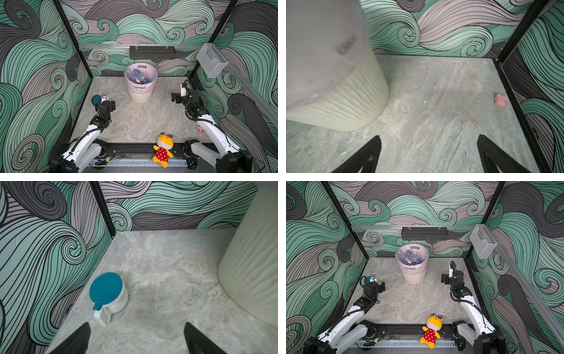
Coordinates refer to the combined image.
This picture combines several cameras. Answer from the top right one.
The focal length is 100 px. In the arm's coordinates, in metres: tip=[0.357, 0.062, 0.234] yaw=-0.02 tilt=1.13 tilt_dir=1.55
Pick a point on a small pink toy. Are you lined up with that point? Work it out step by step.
Small pink toy: pixel (500, 101)
Where the gripper would land if lowered straight down: (427, 156)
Gap right in the picture ≈ 0.251 m
Gap up in the picture ≈ 0.145 m
Picture right, in the arm's axes = (cos(yaw), sin(yaw)) = (cos(-0.02), sin(-0.02)) = (1.000, -0.020)
Picture up, in the arm's axes = (-sin(yaw), cos(yaw)) = (0.020, 1.000)
Move = gap right × picture right + gap up × picture up = 0.251 × (1.000, -0.020) + 0.145 × (0.020, 1.000) = (0.254, 0.140) m
Target = tip + move = (0.357, 0.062) + (0.254, 0.140) = (0.611, 0.202) m
Distance to move = √(0.254² + 0.140²) = 0.290 m
Lined up (within 0.02 m)? 0.290 ≥ 0.02, so no
